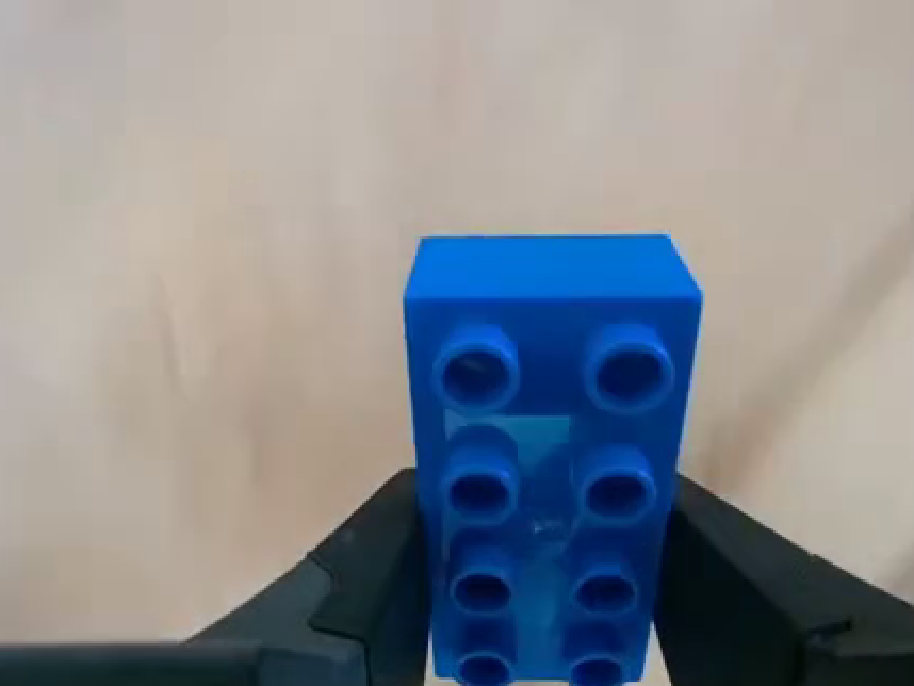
How far does the camera sit from the blue block at x=548, y=318 (cm)? Reply in plain English.
It's roughly 7.3 cm from the lens.
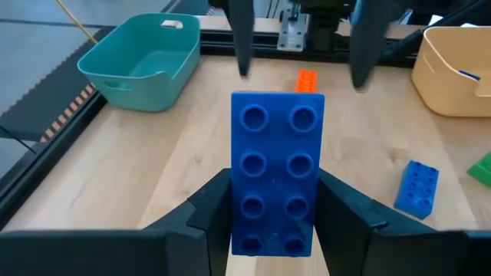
How far does the camera sit from the blue block at x=277, y=118 (cm)? Reply in plain English.
It's roughly 8.2 cm from the lens.
